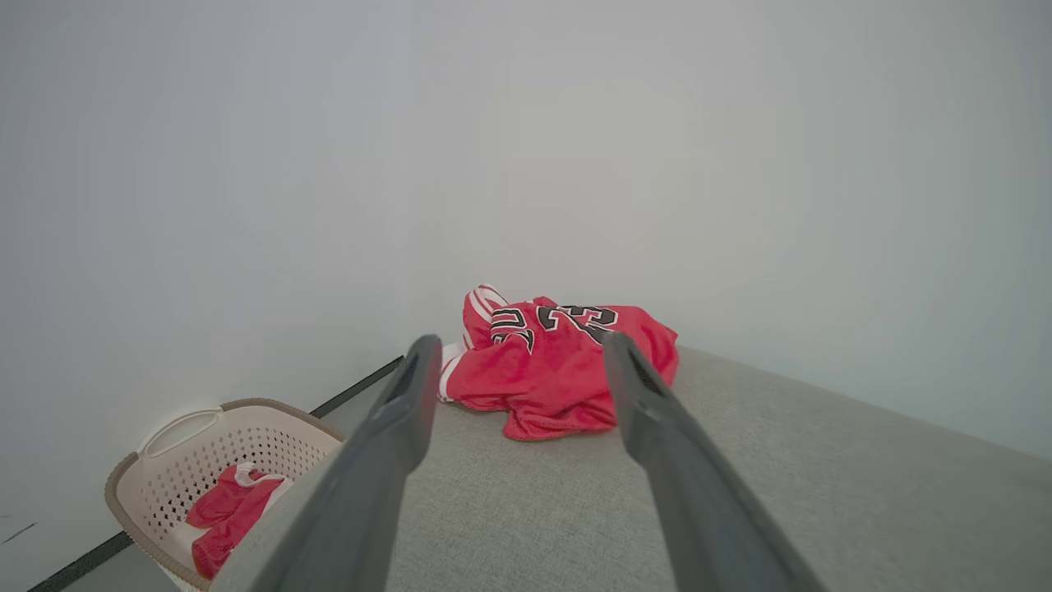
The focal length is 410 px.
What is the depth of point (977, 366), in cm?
52.6
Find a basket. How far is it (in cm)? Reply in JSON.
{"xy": [163, 460], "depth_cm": 56.5}
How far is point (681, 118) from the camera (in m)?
0.601
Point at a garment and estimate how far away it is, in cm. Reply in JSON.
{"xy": [560, 369], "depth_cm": 34.6}
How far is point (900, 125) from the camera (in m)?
0.495
